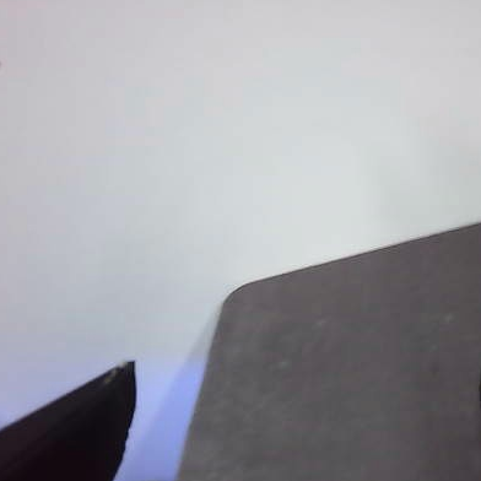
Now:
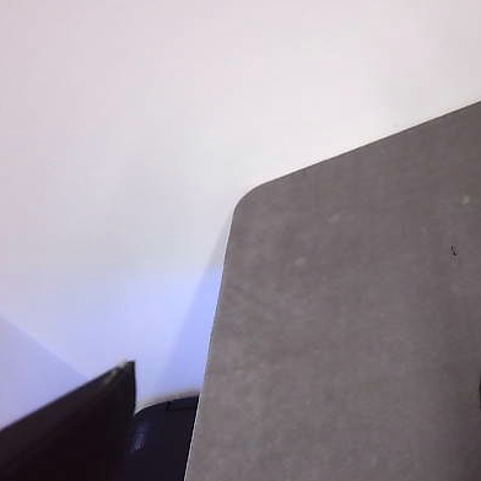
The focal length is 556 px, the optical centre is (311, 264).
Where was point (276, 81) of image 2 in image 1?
[276, 190]
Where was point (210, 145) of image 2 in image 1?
[206, 242]
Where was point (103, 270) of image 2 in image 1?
[79, 353]
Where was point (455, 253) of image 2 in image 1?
[437, 370]
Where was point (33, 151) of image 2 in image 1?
[32, 232]
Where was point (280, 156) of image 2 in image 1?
[271, 258]
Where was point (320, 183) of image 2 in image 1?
[308, 287]
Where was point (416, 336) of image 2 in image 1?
[396, 453]
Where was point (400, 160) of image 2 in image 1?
[386, 273]
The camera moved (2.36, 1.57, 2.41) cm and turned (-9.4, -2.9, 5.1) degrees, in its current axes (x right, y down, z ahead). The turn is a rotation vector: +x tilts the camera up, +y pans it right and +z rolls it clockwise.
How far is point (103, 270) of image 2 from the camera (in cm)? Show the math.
Same point in image 1: (79, 353)
Lens distortion: small
With the camera's turn undone = (79, 353) rotated by (9.4, 2.9, -5.1) degrees = (119, 279)
Disparity in x = 119 − 103 = 16 px
Pixels from centre = 119 − 311 = -192 px
Depth = (focal length × move right − pixels from centre × move ahead) ÷ disparity = (556 × 2.36 − (-192) × 2.41) ÷ 16 = (1312.16 − (-462.72)) ÷ 16 = 1774.88 ÷ 16 = 110.9 cm
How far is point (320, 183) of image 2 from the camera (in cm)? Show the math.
Same point in image 1: (308, 287)
Lens distortion: small
With the camera's turn undone = (308, 287) rotated by (9.4, 2.9, -5.1) degrees = (334, 194)
Disparity in x = 334 − 320 = 14 px
Pixels from centre = 334 − 311 = 23 px
Depth = (focal length × move right − pixels from centre × move ahead) ÷ disparity = (556 × 2.36 − 23 × 2.41) ÷ 14 = (1312.16 − 55.43) ÷ 14 = 1256.73 ÷ 14 = 89.8 cm
